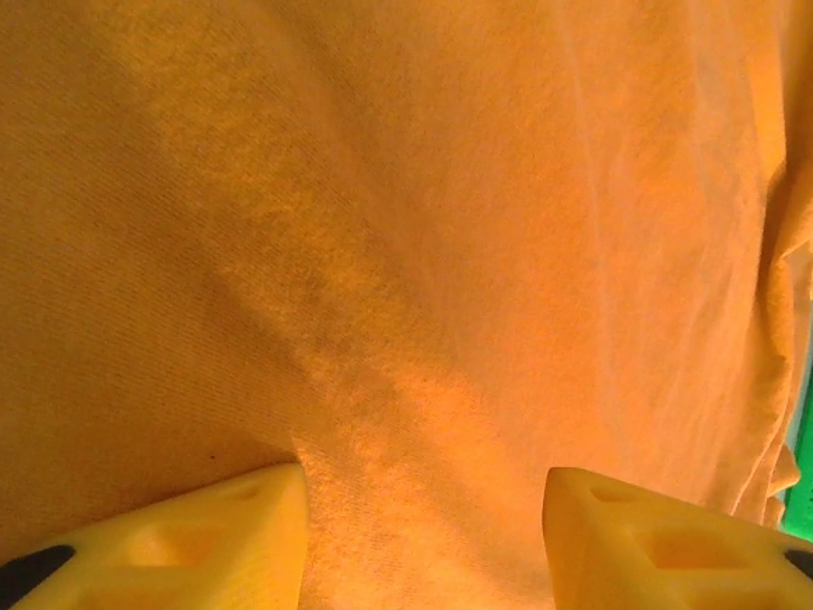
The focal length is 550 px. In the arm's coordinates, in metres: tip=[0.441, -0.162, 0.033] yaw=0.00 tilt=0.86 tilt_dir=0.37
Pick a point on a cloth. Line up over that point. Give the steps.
Cloth: pixel (434, 228)
Going straight down, the gripper lands at: (368, 465)
Gap right in the picture ~ 0.019 m
Gap up in the picture ~ 0.043 m
Picture right, in the arm's axes = (cos(yaw), sin(yaw)) = (cos(0.00), sin(0.00)) = (1.000, 0.000)
Picture up, in the arm's axes = (-sin(yaw), cos(yaw)) = (0.000, 1.000)
Move = gap right * picture right + gap up * picture up = 0.019 * (1.000, 0.000) + 0.043 * (0.000, 1.000) = (0.019, 0.043) m
New position = tip + move = (0.441, -0.162) + (0.019, 0.043) = (0.460, -0.119) m
Length of the move = sqrt(0.019**2 + 0.043**2) = 0.047 m
Lined up to begin with (within 0.02 m)? 0.047 >= 0.02, so no
